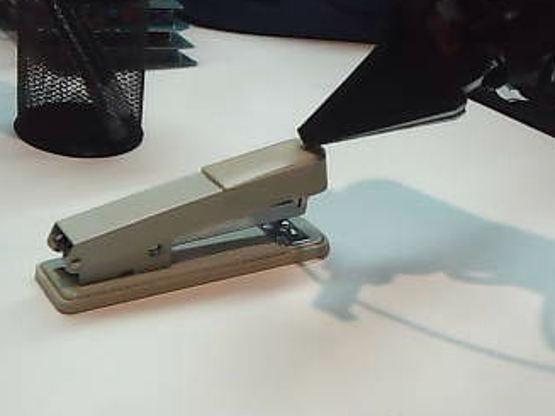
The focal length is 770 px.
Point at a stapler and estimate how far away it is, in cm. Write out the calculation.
Location: (229, 219)
Edges: (172, 182), (195, 283)
Apparent size = √((195 - 172)² + (283 - 182)²) = 104 px
Real size ≈ 5.1 cm
Depth = focal length × real size / apparent size = 770 × 5.1 / 104 = 37.8 cm
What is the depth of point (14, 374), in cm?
31.1
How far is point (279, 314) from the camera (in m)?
0.373
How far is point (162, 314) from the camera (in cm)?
35.9
